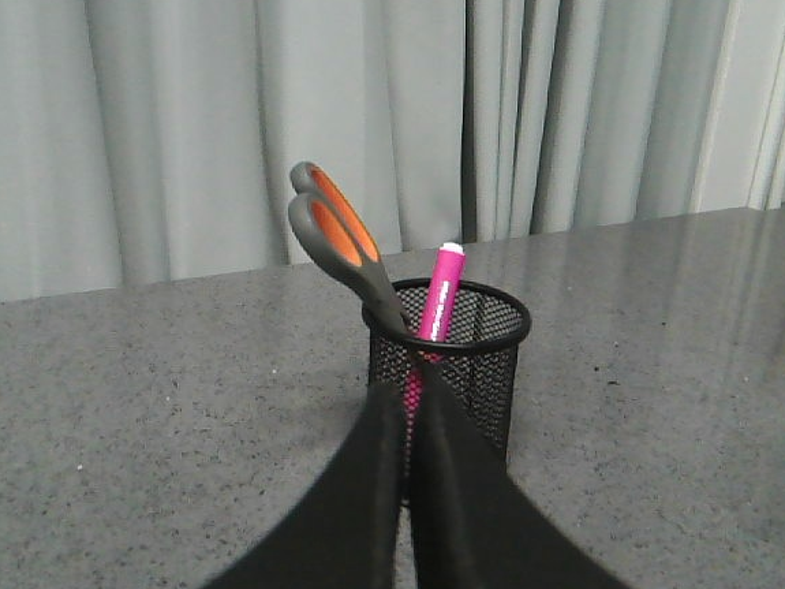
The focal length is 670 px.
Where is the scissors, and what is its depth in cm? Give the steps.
Position in the image: (331, 231)
Endpoints: (291, 171), (398, 333)
Apparent size = √((398 - 291)² + (333 - 171)²) = 194 px
Real size ≈ 9.5 cm
Distance from the camera = focal length × real size / apparent size = 670 × 9.5 / 194 = 32.8 cm
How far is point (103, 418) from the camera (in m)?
0.41
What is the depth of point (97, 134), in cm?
54.6
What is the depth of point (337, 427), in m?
0.41
